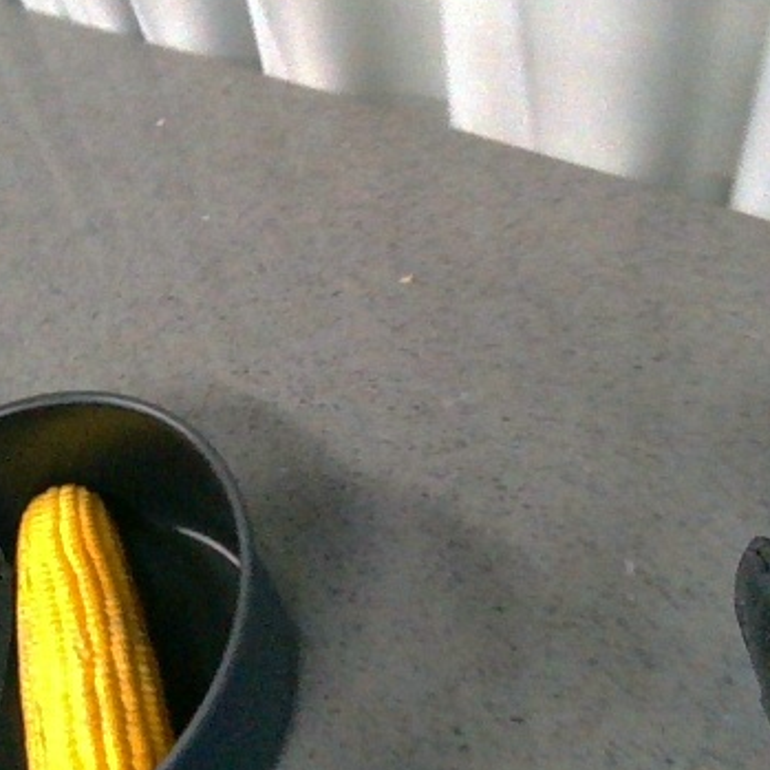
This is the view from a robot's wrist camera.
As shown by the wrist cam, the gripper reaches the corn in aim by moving down.
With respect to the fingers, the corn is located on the left.
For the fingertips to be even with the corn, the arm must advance 11 centimeters.
